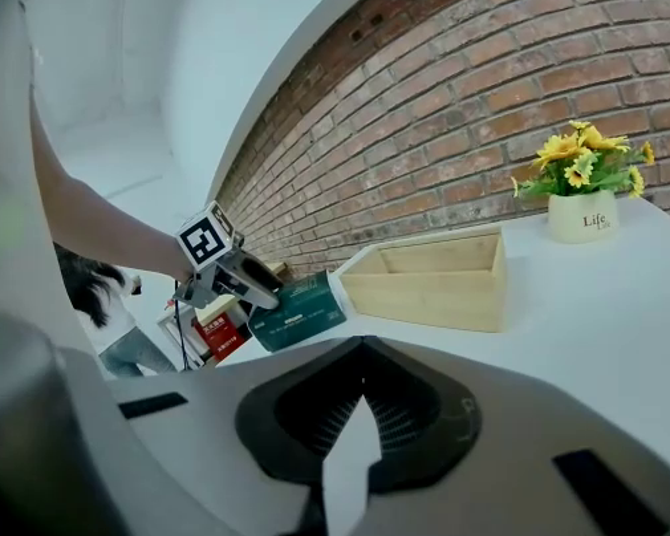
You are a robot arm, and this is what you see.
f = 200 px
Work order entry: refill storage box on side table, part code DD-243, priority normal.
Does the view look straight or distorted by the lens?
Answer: Distorted, with a strong wide-angle curve
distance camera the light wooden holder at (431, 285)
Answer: 20.4 centimetres.
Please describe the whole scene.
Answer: A white table stands beside a red brick wall, holding an open light wooden box and a pale pot of yellow flowers. On the left, an arm reaches in with a gripper that carries a black and white square marker, next to a dark green pack. Another person with dark hair, a white top and jeans is in the background, and a grey and black gripper fills the bottom of the view.
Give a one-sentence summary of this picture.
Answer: A wide-angle view over a gripper shows a white table by a brick wall, where a person's arm with another hand-held gripper is handling a dark green pack near a wooden box.
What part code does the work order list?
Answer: DD-243
